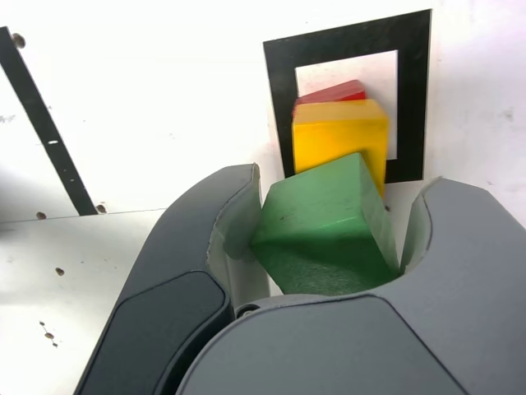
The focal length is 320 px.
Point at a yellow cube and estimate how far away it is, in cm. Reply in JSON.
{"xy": [337, 129], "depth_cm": 13.8}
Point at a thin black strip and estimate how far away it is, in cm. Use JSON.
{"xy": [19, 70], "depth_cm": 23.0}
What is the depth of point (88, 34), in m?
0.211
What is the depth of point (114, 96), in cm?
22.9
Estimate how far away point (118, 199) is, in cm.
27.2
